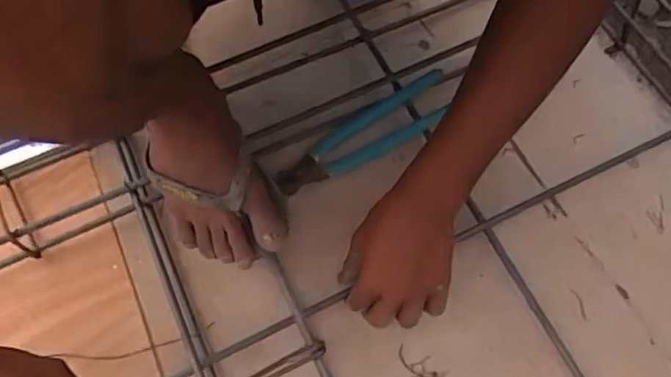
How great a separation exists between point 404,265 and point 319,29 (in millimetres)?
352

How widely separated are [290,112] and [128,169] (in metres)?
0.206

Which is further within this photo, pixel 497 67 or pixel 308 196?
pixel 308 196

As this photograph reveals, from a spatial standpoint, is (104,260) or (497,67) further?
(104,260)

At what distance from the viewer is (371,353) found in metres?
0.568

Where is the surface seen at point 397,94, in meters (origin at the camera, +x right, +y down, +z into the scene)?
(0.071, -0.108, 0.666)

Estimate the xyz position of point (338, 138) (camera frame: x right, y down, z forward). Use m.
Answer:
(0.004, -0.056, 0.655)

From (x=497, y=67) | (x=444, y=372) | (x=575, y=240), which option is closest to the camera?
(x=497, y=67)

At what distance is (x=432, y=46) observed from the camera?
73.5 centimetres

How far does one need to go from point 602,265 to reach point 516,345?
0.131 meters

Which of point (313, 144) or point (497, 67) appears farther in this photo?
point (313, 144)

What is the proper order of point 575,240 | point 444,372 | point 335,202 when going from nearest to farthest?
point 444,372, point 575,240, point 335,202

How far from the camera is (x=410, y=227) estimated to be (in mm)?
494

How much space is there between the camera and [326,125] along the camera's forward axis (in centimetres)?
65.9

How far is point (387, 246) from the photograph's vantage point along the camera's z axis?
19.68 inches

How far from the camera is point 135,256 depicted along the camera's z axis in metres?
0.628

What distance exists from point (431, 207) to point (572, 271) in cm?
21.2

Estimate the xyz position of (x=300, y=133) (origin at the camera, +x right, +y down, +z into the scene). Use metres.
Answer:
(-0.039, -0.062, 0.660)

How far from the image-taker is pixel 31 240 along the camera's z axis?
2.021 feet

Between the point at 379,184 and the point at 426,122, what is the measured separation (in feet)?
0.287

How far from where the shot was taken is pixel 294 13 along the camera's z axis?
72.4 centimetres

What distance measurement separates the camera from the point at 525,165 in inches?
25.65

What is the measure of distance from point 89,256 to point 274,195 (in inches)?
8.81
